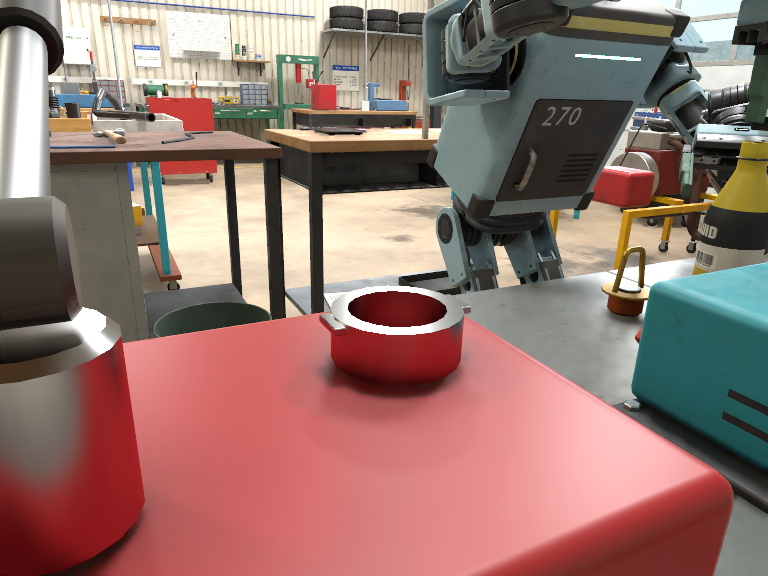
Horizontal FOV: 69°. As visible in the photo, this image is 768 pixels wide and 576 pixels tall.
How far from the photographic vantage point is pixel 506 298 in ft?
2.094

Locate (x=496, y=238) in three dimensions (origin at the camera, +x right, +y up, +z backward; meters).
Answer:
(0.283, 0.124, -1.400)

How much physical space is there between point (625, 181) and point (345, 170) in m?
1.744

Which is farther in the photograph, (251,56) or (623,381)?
(251,56)

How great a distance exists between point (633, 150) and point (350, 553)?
147.24 inches

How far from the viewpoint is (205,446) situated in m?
0.163

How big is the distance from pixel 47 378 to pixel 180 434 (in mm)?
69

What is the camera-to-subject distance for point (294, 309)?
114.56 inches

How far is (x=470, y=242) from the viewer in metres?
1.381

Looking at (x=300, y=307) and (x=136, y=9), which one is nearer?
(x=300, y=307)

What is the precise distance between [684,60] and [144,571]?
55.63 inches

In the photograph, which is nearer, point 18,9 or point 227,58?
point 18,9

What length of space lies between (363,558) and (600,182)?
340.8 centimetres

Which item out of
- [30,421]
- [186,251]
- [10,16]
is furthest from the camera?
[186,251]

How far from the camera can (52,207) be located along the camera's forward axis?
0.351ft

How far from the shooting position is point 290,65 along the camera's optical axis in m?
8.996

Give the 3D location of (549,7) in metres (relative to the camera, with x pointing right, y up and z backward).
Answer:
(0.200, 0.339, -0.672)

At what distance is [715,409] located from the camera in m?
0.356

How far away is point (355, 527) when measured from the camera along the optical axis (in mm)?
134

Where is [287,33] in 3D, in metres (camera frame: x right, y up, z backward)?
(-1.530, 4.035, -8.826)

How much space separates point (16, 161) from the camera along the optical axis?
0.414 feet

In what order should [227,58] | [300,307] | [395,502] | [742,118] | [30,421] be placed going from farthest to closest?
[227,58] → [300,307] → [742,118] → [395,502] → [30,421]

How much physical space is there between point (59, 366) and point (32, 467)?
0.068ft
